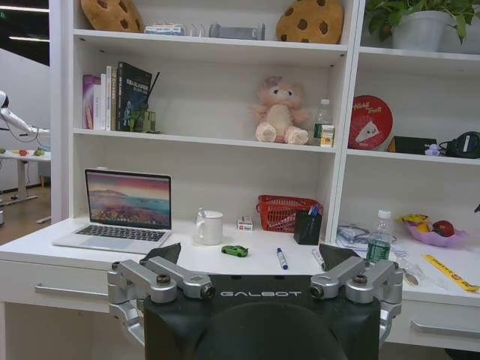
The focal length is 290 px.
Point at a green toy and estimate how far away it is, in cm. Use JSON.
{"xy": [235, 250], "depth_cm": 88.4}
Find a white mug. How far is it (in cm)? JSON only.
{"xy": [209, 227], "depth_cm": 94.8}
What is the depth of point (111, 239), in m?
0.91
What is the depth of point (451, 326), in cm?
77.4
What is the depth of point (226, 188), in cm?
131.9
